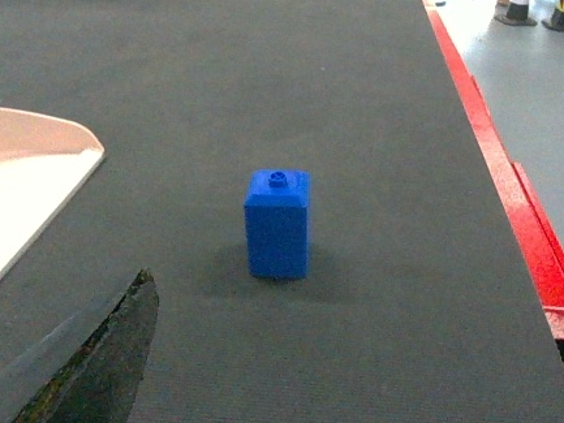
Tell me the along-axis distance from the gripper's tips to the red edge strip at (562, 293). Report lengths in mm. 230 mm
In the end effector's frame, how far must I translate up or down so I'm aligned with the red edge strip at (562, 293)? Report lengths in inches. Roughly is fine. Down: 8 in
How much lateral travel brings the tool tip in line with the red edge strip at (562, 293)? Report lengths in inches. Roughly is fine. Right: 7 in
